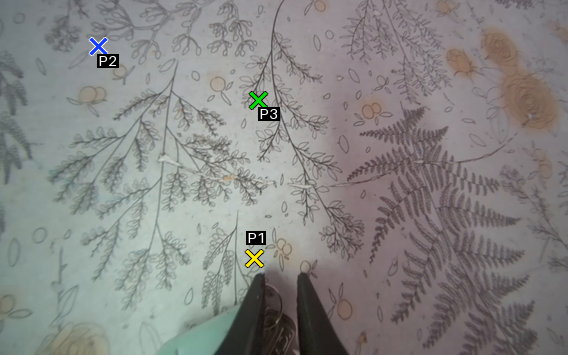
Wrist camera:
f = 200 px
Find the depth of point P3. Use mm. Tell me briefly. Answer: It's about 119 mm away.
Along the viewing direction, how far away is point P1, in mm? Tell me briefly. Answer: That's 102 mm.
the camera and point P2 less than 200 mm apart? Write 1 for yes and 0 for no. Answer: 1
